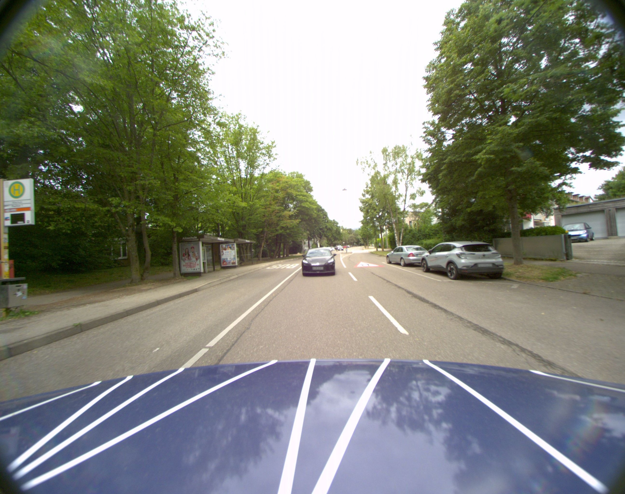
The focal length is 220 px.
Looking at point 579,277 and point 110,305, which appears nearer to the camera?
point 110,305

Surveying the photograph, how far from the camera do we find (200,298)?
802cm

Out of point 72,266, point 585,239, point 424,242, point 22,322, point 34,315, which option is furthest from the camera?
point 424,242

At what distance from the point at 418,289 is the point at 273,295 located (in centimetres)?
531

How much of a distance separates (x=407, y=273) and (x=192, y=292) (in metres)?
10.8

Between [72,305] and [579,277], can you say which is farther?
[579,277]

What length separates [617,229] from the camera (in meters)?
17.4

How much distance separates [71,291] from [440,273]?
59.0 ft

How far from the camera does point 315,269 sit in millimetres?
12194

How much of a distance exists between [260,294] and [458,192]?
10.5 m

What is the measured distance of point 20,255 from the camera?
33.7 ft

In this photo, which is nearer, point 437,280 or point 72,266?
point 437,280

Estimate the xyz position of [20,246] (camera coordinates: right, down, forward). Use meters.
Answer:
(-13.67, -0.14, 10.23)

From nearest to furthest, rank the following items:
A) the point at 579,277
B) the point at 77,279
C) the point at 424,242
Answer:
the point at 579,277 → the point at 77,279 → the point at 424,242

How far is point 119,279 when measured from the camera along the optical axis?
14271mm

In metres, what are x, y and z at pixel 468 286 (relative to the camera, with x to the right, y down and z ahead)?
(5.92, 1.41, 8.39)

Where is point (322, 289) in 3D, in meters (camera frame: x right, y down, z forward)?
(0.37, 1.61, 8.74)

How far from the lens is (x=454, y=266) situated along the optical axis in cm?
893

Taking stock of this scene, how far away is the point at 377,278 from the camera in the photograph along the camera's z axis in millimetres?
11274

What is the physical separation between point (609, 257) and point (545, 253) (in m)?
2.38

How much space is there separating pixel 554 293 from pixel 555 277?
2051 mm

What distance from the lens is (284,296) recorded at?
7.66 meters

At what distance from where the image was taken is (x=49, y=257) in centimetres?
1107
